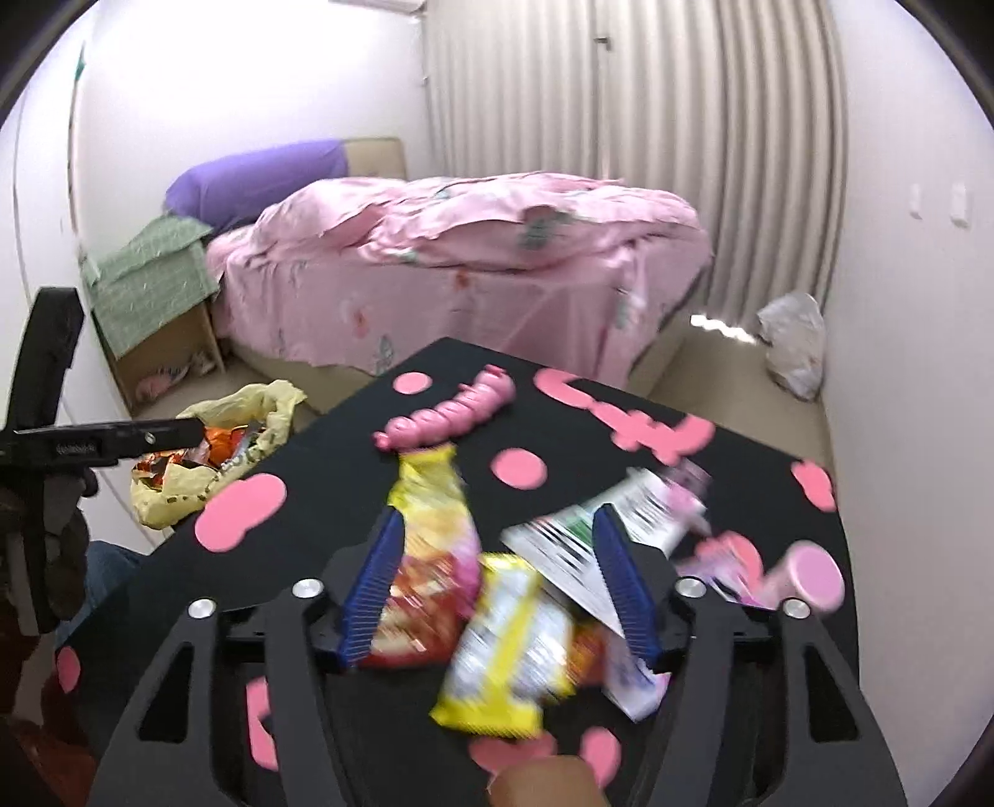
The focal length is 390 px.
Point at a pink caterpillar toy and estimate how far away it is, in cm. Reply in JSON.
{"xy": [448, 416], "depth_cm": 33.7}
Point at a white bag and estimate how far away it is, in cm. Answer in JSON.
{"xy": [796, 348], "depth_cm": 126.9}
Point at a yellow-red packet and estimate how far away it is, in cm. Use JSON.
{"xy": [429, 547], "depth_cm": 23.8}
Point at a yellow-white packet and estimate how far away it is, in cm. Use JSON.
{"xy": [504, 658], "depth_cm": 15.7}
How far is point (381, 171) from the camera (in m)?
2.10
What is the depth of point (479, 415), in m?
0.36
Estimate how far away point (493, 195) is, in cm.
48.8
